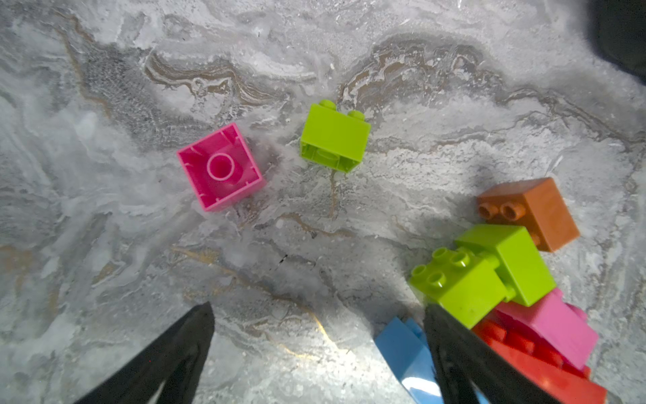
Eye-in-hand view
In the gripper's forward direction, the gap from the tips to the pale pink brick at (555, 325) measures 0.8 centimetres.
To aim the arm at the pale pink brick at (555, 325), jog it 11.6 centimetres right and 1.7 centimetres down.
